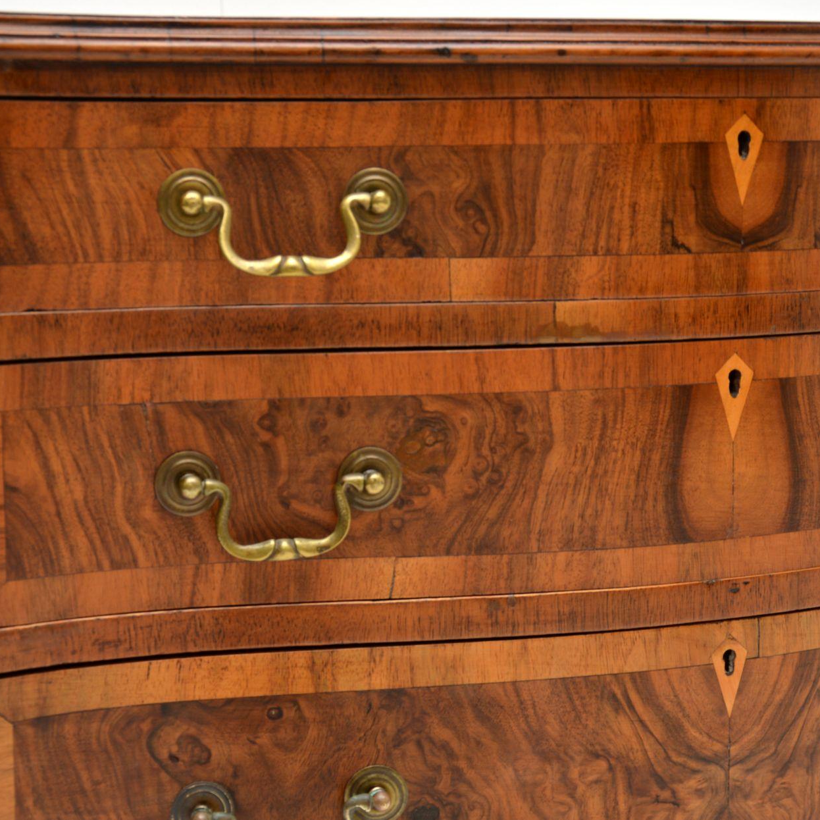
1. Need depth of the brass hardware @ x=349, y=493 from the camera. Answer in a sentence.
Its depth is about 81.1 centimeters.
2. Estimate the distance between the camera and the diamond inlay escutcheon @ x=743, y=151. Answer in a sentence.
Its depth is about 82.3 centimeters.
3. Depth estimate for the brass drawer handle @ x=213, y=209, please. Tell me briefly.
Depth: 78.1 centimeters.
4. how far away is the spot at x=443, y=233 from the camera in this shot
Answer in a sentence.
It's 80.4 centimeters away.
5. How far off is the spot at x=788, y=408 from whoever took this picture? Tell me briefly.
Roughly 84.6 centimeters.
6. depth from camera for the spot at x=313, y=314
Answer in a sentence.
I'd say 79.9 centimeters.
